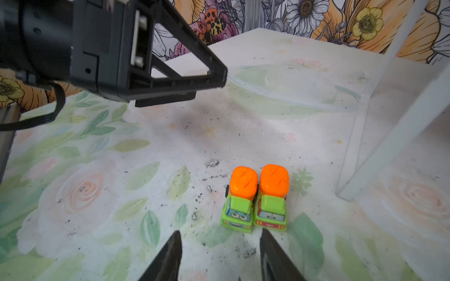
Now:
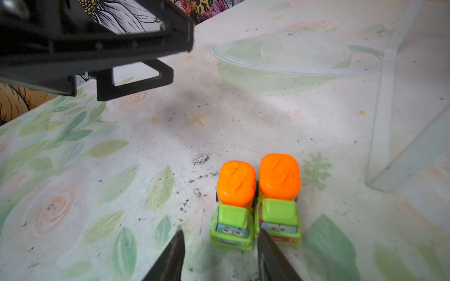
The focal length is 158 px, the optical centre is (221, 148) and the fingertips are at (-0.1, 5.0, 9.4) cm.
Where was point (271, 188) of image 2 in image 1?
[268, 188]
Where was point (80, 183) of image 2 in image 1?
[108, 172]
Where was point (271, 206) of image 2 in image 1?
[268, 200]
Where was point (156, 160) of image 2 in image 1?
[174, 160]
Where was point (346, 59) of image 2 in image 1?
[332, 97]
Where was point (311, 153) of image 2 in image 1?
[299, 168]
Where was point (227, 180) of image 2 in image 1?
[237, 179]
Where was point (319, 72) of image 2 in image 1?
[311, 104]
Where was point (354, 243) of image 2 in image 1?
[322, 233]
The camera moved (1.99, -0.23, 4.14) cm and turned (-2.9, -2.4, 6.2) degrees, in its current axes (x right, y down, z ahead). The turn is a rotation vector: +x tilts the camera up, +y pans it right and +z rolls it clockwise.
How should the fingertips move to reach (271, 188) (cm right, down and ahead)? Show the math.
Same point in image 1: (268, 188)
Lens distortion: small
Without the rotation = (268, 188) rotated by (2.9, 2.4, -6.2) degrees = (278, 174)
Shift in y = 174 - 188 = -14 px
Pixels from centre = 174 - 148 = 26 px
Depth = (focal length × move down - pixels from centre × move ahead) / shift = (158 × (-0.23) - 26 × 4.14) / (-14) = (-36.34 - 107.64) / (-14) = -143.98 / (-14) = 10.3 cm
Right of the camera = (x - centre x) × depth / focal length = (271 - 221) × 10.3 / 158 = 3.3 cm
Down from the camera = (y - centre y) × depth / focal length = (188 - 148) × 10.3 / 158 = 2.6 cm
From the fingertips = (right, down, depth) - fingertips = (3.3, 2.6, 10.3) - (-0.1, 5.0, 9.4) = (3.4, -2.4, 0.9) cm
Between the fingers? no
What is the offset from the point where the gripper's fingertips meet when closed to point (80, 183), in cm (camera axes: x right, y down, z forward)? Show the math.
Same point in image 1: (108, 172)
Lens distortion: small
Without the rotation = (108, 172) rotated by (2.9, 2.4, -6.2) degrees = (121, 175)
Shift in x = 121 - 80 = 41 px
Pixels from centre = 121 - 221 = -100 px
Depth = (focal length × move right - pixels from centre × move ahead) / shift = (158 × 1.99 - (-100) × 4.14) / 41 = (314.42 - (-414)) / 41 = 728.42 / 41 = 17.8 cm
Right of the camera ≈ -15.9 cm
Down from the camera ≈ 3.7 cm
From the fingertips = (right, down, depth) - fingertips = (-15.9, 3.7, 17.8) - (-0.1, 5.0, 9.4) = (-15.8, -1.3, 8.4) cm
Between the fingers? no
